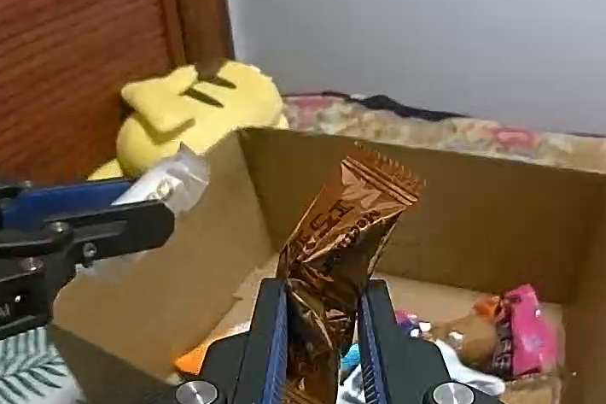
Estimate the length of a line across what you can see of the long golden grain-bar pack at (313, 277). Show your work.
Real size ≈ 2.0 cm
Opposite edges: (278, 263), (357, 296)
Apparent size = √((357 − 278)² + (296 − 263)²) = 86 px
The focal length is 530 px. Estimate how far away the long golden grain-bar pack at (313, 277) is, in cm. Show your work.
Depth = focal length × real size / apparent size = 530 × 2.0 / 86 = 12.3 cm
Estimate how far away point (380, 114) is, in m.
1.33
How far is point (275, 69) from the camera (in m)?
2.35
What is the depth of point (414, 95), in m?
2.13
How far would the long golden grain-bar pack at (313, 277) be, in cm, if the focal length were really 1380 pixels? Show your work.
Depth = focal length × real size / apparent size = 1380 × 2.0 / 86 = 32.1 cm
